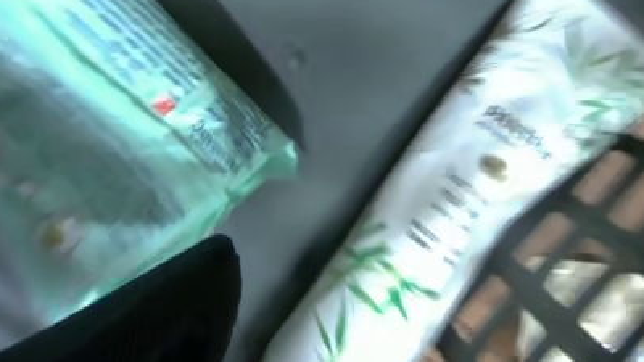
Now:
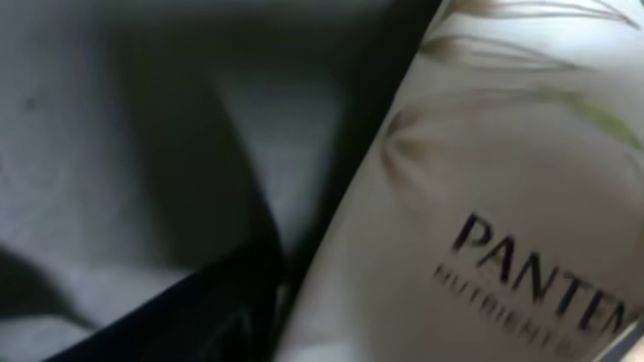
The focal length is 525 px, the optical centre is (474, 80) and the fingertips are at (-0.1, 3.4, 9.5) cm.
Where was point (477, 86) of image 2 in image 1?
[501, 62]
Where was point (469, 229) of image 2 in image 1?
[490, 109]
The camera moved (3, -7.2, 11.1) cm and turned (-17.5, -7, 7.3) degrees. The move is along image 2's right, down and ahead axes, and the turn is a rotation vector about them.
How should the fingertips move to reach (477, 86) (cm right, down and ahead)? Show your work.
Match in image 1: (501, 62)
Lens distortion: small
With the camera's turn undone = (501, 62) rotated by (17.5, 7, -7.3) degrees = (557, -115)
Parallax in y = -115 - 86 = -201 px
Pixels from centre = -115 - 80 = -195 px
Depth = (focal length × move down - pixels from centre × move ahead) / parallax = (525 × (-7.2) - (-195) × 11.1) / (-201) = (-3780 - (-2164.5)) / (-201) = -1615.5 / (-201) = 8.0 cm
Right of the camera = (x - centre x) × depth / focal length = (477 - 474) × 8.0 / 525 = 0.0 cm
Down from the camera = (y - centre y) × depth / focal length = (86 - 80) × 8.0 / 525 = 0.1 cm
From the fingertips = (right, down, depth) - fingertips = (0.0, 0.1, 8.0) - (-0.1, 3.4, 9.5) = (0.1, -3.3, -1.5) cm
Between the fingers? no
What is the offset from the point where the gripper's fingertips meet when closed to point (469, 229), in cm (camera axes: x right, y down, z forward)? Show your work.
Match in image 1: (490, 109)
Lens distortion: small
With the camera's turn undone = (490, 109) rotated by (17.5, 7, -7.3) degrees = (550, -61)
Parallax in y = -61 - 229 = -290 px
Pixels from centre = -61 - 80 = -141 px
Depth = (focal length × move down - pixels from centre × move ahead) / parallax = (525 × (-7.2) - (-141) × 11.1) / (-290) = (-3780 - (-1565.1)) / (-290) = -2214.9 / (-290) = 7.6 cm
Right of the camera = (x - centre x) × depth / focal length = (469 - 474) × 7.6 / 525 = -0.1 cm
Down from the camera = (y - centre y) × depth / focal length = (229 - 80) × 7.6 / 525 = 2.2 cm
From the fingertips = (right, down, depth) - fingertips = (-0.1, 2.2, 7.6) - (-0.1, 3.4, 9.5) = (0.0, -1.2, -1.9) cm
Between the fingers? no
